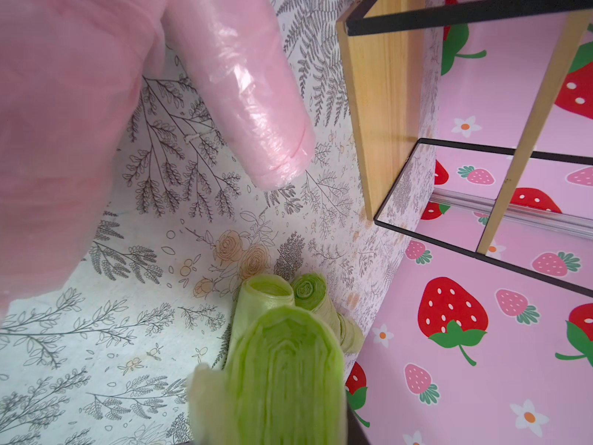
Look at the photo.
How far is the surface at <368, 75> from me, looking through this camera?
Depth: 29.0 cm.

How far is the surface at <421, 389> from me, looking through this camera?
Depth: 64.3 cm.

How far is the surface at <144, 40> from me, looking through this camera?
Depth: 9.8 cm.

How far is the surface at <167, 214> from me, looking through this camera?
Depth: 16.3 cm.

